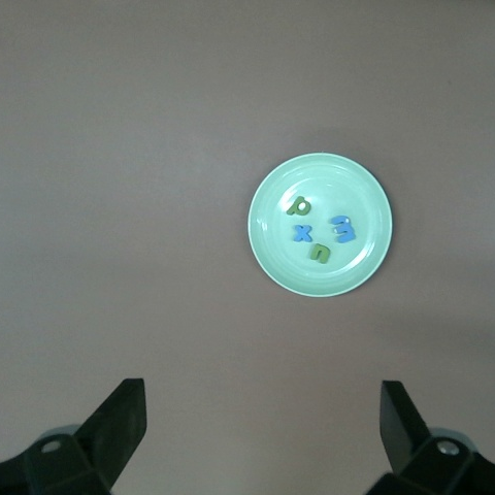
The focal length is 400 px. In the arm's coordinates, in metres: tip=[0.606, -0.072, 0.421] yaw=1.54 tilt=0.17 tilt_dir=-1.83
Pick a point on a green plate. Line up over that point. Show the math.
Green plate: at (315, 281)
Spot straight below the gripper: (329, 280)
Gap right in the picture ≈ -0.020 m
Gap up in the picture ≈ -0.002 m
Picture right, in the arm's axes = (cos(yaw), sin(yaw)) = (cos(1.54), sin(1.54)) = (0.031, 1.000)
Picture up, in the arm's axes = (-sin(yaw), cos(yaw)) = (-1.000, 0.031)
Move = gap right × picture right + gap up × picture up = -0.020 × (0.031, 1.000) + (-0.002) × (-1.000, 0.031) = (0.001, -0.020) m
New position = tip + move = (0.606, -0.072) + (0.001, -0.020) = (0.607, -0.092) m
Length of the move = √(0.001² + (-0.020)²) = 0.02002 m
Lined up to begin with (within 0.02 m)? 0.02002 ≥ 0.02, so no
